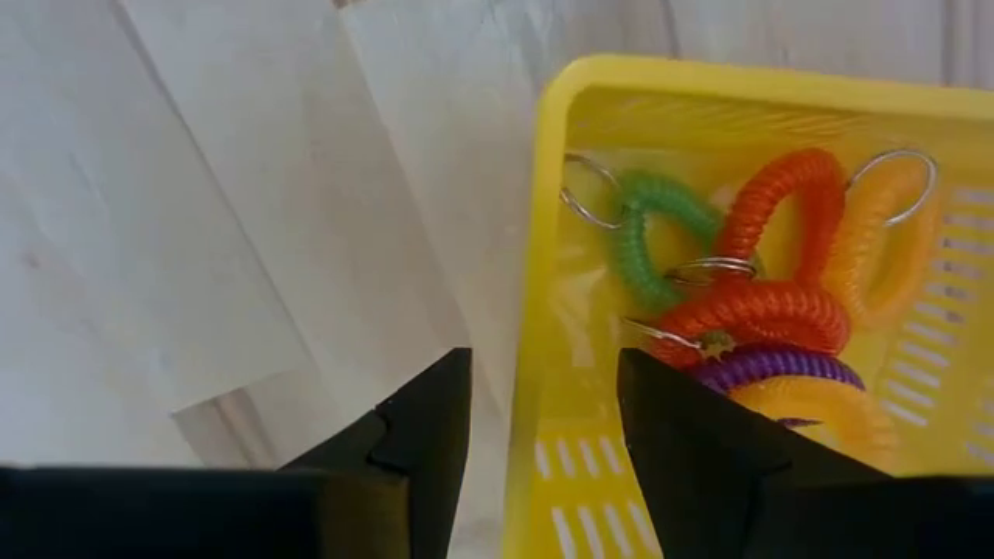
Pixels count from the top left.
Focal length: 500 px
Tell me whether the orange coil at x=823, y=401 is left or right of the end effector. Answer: Right.
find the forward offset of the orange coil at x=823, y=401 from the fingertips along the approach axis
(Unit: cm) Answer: 1.3 cm.
